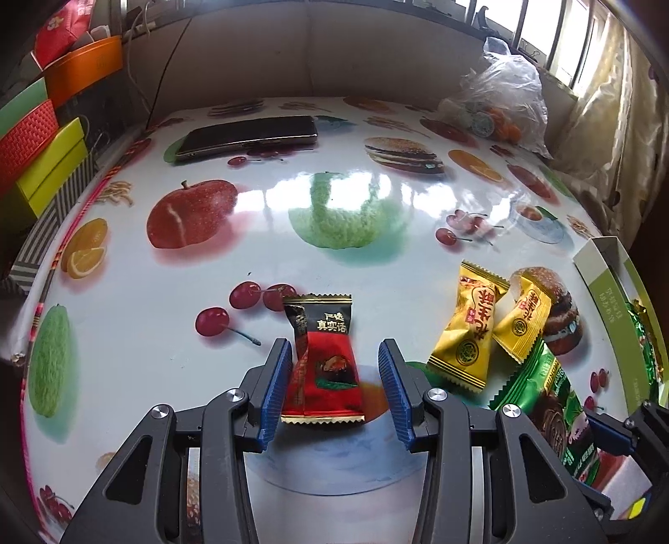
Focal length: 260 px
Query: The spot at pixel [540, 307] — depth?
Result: about 0.130 m
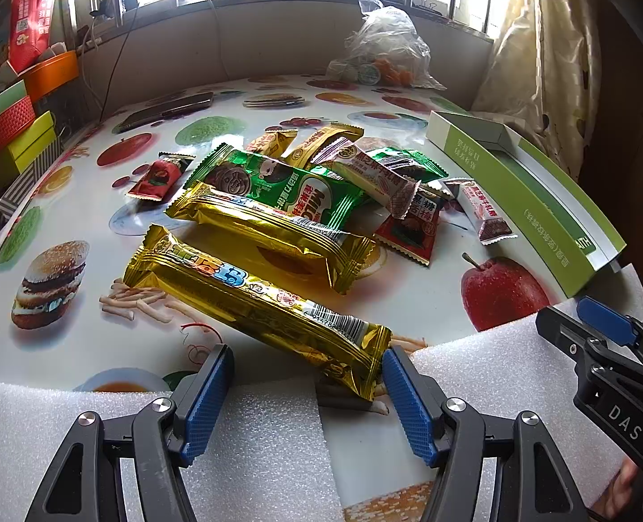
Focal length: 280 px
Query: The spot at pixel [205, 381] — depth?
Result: about 0.081 m
